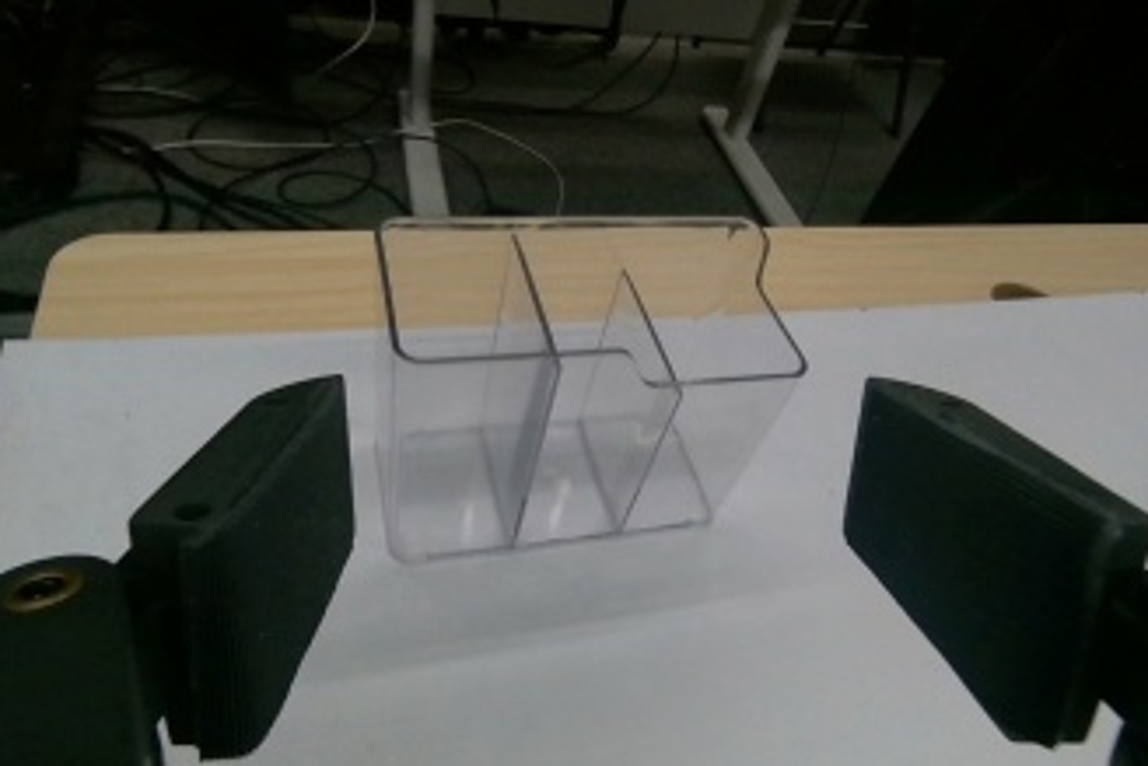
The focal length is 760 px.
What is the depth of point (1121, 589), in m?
0.071
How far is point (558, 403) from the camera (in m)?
0.215
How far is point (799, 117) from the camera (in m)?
1.933
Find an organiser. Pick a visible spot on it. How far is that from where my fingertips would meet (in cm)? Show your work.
Where the fingertips would meet: at (620, 433), depth ≈ 11.2 cm
Organiser: at (593, 362), depth ≈ 20.5 cm
Forward = object depth − fingertip depth = 20.5 − 11.2 = 9.3 cm
Right of the fingertips ≈ 0.1 cm
Down from the fingertips ≈ -1.8 cm
Total distance = √(forward² + right² + down²) = √(9.3² + 0.1² + (-1.8)²) = 9.5 cm
